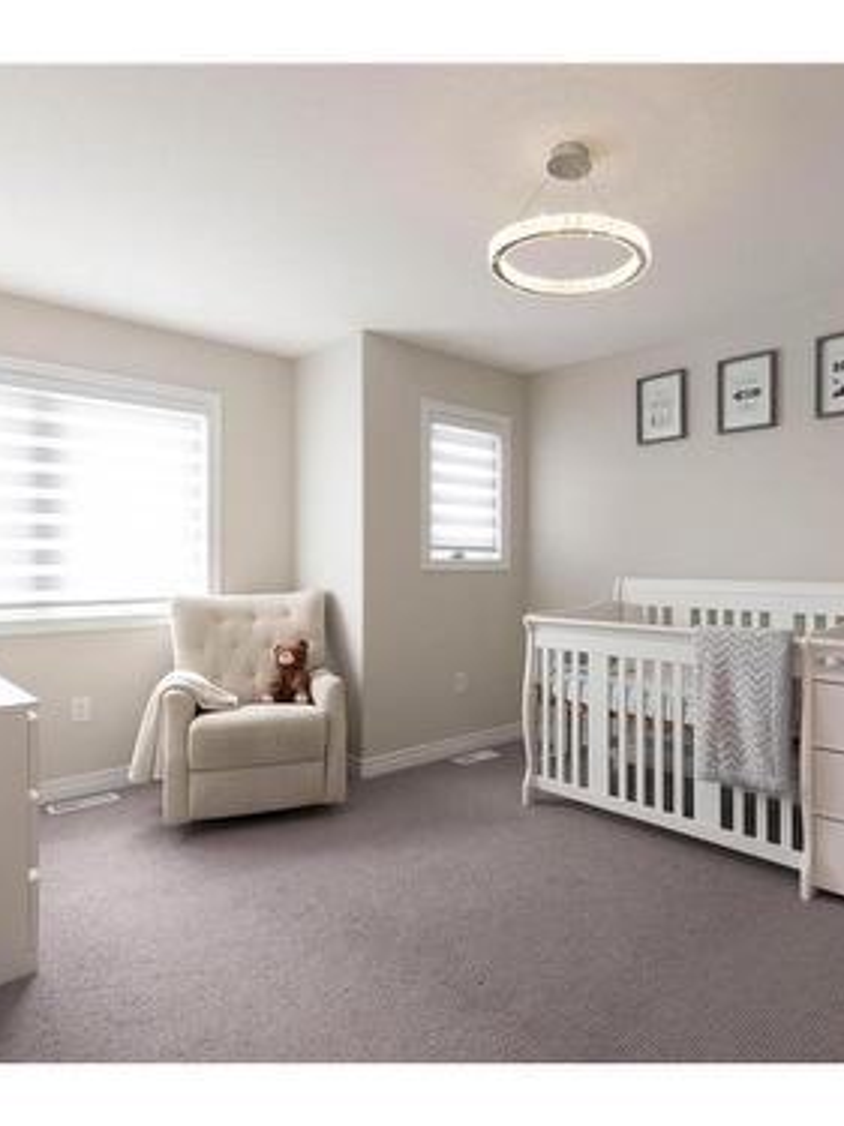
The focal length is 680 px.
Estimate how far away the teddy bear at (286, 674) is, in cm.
318.2
